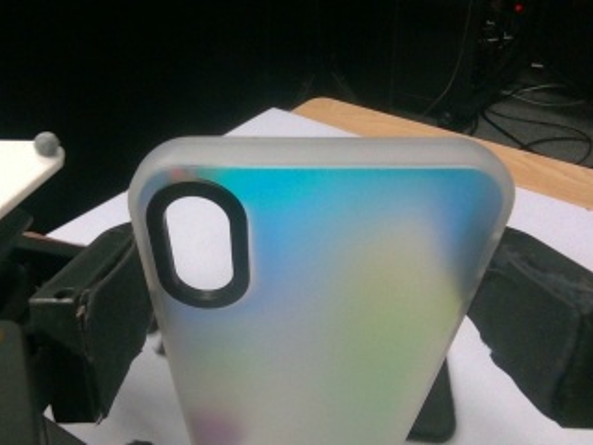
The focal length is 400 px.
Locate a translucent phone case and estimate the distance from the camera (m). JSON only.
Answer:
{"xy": [321, 297], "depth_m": 0.080}

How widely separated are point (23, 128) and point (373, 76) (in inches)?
44.65

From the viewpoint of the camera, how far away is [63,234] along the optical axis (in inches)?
16.10

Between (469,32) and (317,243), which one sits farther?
(469,32)

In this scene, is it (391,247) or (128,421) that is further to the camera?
(128,421)

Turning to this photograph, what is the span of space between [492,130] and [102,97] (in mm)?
1425

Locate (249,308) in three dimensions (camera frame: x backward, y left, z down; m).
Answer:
(-0.081, 0.010, 0.017)

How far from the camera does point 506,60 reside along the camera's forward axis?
5.646ft

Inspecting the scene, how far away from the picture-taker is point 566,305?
0.227 feet

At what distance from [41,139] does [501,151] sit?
0.489 metres

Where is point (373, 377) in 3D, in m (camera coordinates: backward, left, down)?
(-0.096, -0.018, 0.036)

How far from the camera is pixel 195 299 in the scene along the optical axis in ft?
0.260

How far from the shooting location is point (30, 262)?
144 millimetres

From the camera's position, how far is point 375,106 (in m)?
1.545

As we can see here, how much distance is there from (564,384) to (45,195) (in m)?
1.217

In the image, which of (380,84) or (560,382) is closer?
(560,382)

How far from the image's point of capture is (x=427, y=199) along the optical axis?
2.74 inches

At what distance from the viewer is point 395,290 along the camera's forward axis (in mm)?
81
